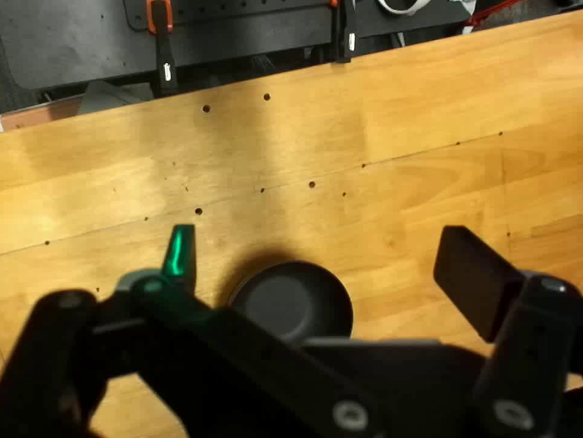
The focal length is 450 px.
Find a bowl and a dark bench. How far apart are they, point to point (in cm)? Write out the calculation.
Bowl: at (283, 301), depth ≈ 63.9 cm
Dark bench: at (67, 43), depth ≈ 62.1 cm
Offset across the image ≈ 47.2 cm
Depth offset = 63.9 − 62.1 = 1.8 cm
Distance = √(offset across the image² + depth offset²) = √(47.2² + 1.8²) = 47.2 cm
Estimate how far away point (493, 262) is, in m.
0.13
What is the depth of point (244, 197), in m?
0.61
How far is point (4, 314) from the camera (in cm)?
58.6
